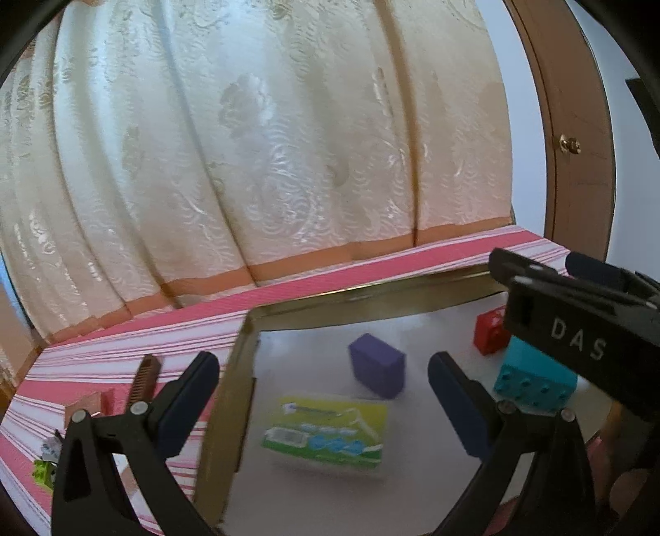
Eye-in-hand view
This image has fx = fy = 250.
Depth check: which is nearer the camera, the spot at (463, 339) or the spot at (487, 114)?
the spot at (463, 339)
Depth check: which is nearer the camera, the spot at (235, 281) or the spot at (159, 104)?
the spot at (159, 104)
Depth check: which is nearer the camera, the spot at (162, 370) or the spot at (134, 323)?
the spot at (162, 370)
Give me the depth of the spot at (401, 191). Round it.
approximately 0.35 metres
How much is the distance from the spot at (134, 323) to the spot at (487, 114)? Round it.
approximately 0.71 metres
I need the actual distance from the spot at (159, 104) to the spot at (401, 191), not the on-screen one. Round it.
approximately 0.37 metres
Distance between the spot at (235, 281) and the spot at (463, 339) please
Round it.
approximately 0.32 metres
